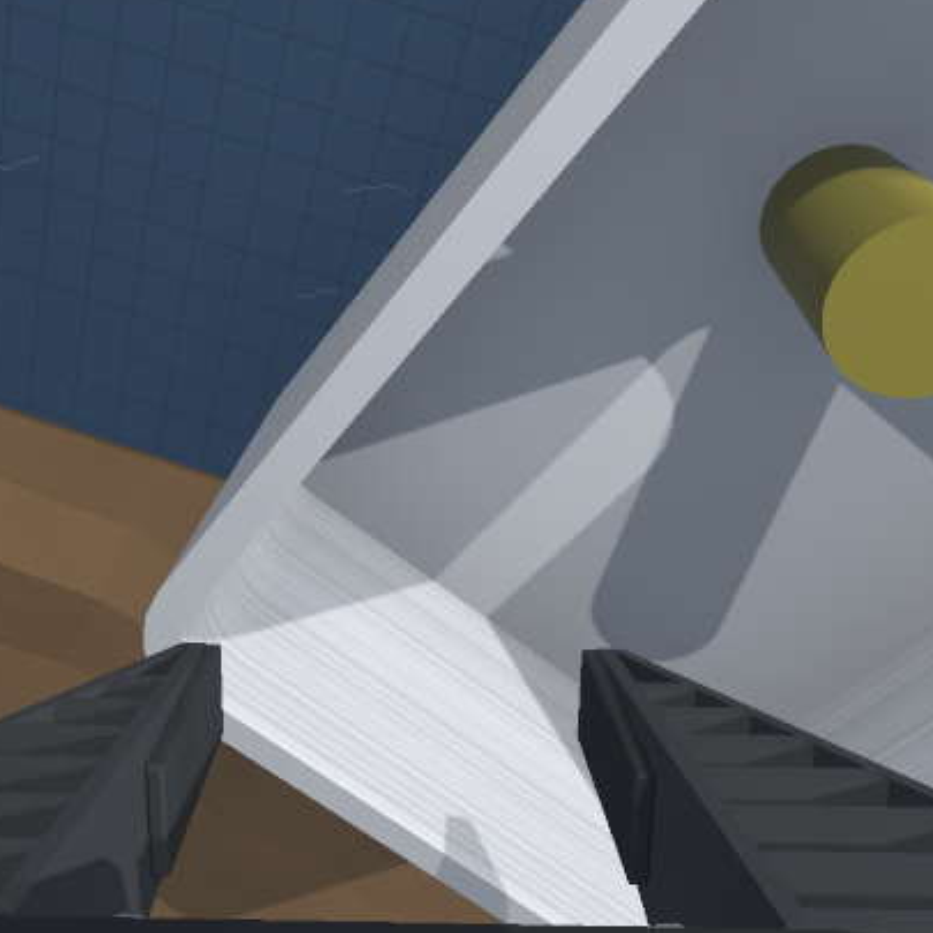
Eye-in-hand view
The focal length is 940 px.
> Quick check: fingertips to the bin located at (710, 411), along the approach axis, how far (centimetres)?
It's 9.7cm.
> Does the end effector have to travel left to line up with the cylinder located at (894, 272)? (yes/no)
no
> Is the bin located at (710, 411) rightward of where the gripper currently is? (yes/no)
yes
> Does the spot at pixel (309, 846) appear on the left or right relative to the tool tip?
Left for the spot at pixel (309, 846).
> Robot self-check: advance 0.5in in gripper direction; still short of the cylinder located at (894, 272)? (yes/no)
yes
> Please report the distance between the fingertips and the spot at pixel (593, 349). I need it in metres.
0.112m from the fingertips.
